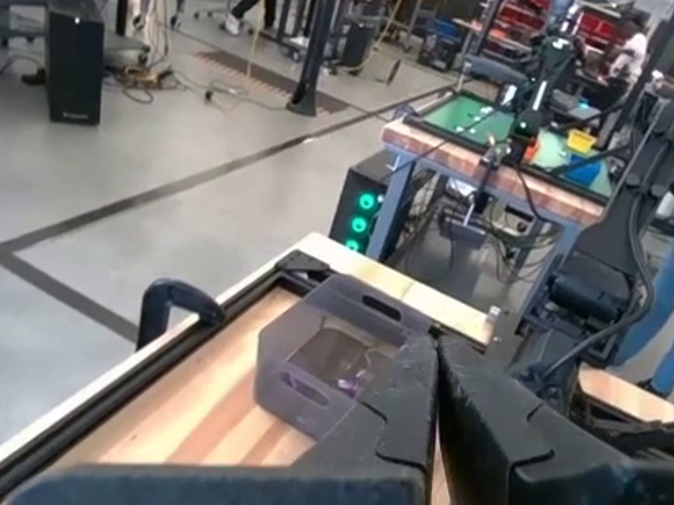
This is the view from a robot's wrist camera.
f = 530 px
(1) is the surface at (x=256, y=144) behind the surface at (x=465, y=0) depth-wise
A) Yes B) No
Solution: B
(2) depth of the surface at (x=586, y=198)
A) 2.9 m B) 1.6 m
Solution: B
(3) Between the surface at (x=352, y=66) and the surface at (x=424, y=375), which is at greater depth?
A) the surface at (x=424, y=375) B) the surface at (x=352, y=66)
Solution: B
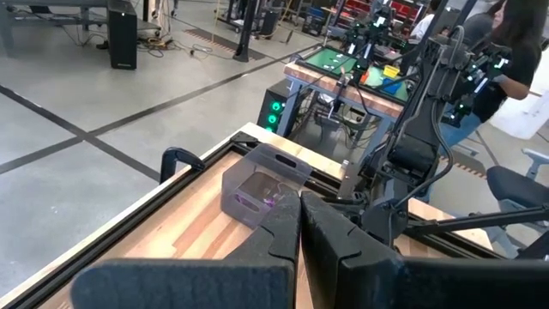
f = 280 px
(4) is the surface at (x=15, y=219) behind the surface at (x=532, y=118) depth-wise
A) No B) Yes
Solution: A
(5) depth of the surface at (x=199, y=72)
A) 3.5 m B) 13.0 m C) 6.8 m
Solution: A
(6) Between the surface at (x=408, y=239) and the surface at (x=32, y=23), which is at greater depth?
A) the surface at (x=408, y=239) B) the surface at (x=32, y=23)
Solution: B
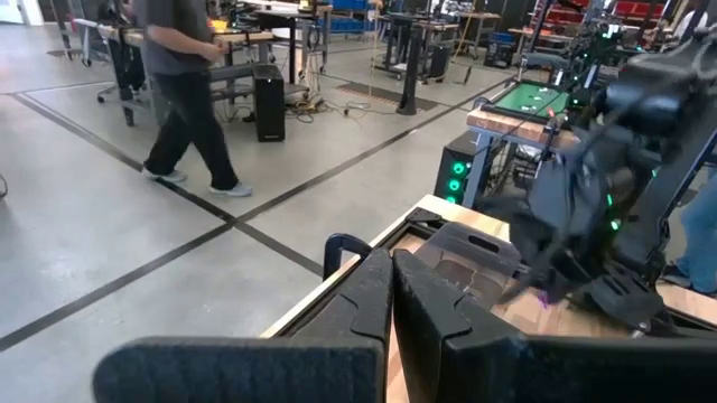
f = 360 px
(7) is the surface at (x=323, y=216) behind the surface at (x=70, y=91) depth-wise
A) No B) Yes
Solution: A
(8) depth of the surface at (x=216, y=309)
A) 1.6 m B) 0.8 m C) 3.2 m
Solution: A
(9) Between the surface at (x=299, y=69) and the surface at (x=182, y=242), which is at greater depth?
A) the surface at (x=182, y=242) B) the surface at (x=299, y=69)
Solution: B
